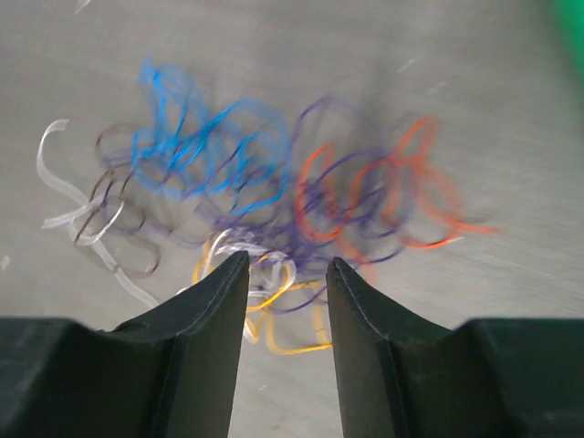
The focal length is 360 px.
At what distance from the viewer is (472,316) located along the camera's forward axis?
0.754 ft

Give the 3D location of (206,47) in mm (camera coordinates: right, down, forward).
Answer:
(-58, -115, 239)

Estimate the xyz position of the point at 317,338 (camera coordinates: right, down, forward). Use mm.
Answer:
(18, 92, 276)

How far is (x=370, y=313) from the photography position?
0.09 meters

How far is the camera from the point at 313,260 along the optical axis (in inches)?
10.14

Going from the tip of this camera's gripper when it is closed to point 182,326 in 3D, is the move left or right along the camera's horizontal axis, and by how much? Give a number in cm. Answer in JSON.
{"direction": "left", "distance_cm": 2.1}

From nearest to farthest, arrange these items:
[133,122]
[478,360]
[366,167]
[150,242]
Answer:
[478,360]
[366,167]
[133,122]
[150,242]

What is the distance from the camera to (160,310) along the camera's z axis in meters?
0.09

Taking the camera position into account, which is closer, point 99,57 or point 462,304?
point 462,304

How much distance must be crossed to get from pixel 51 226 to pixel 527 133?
0.40 metres

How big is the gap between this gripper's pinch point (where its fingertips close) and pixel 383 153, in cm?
10.8

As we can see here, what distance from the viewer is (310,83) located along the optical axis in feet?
0.73

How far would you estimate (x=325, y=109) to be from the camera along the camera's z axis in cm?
22.4

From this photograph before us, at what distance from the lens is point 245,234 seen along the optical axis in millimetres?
271

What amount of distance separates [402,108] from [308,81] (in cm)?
6.0

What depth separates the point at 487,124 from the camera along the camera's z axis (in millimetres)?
197

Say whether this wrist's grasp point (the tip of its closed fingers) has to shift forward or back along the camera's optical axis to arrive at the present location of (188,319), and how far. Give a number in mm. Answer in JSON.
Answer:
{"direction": "back", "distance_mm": 69}

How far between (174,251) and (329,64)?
191 millimetres

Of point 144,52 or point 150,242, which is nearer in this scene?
point 144,52

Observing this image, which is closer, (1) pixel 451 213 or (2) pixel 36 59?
(1) pixel 451 213

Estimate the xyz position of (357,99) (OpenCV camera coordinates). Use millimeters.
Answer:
(39, -73, 216)

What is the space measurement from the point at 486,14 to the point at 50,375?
22.8cm

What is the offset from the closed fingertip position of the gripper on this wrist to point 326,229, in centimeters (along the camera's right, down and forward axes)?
(2.5, -1.1, 9.8)

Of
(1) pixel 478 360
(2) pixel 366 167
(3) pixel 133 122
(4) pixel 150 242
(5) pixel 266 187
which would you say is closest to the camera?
(1) pixel 478 360

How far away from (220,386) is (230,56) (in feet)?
0.69

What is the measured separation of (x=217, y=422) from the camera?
90 millimetres

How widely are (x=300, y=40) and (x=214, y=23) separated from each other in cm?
6.1
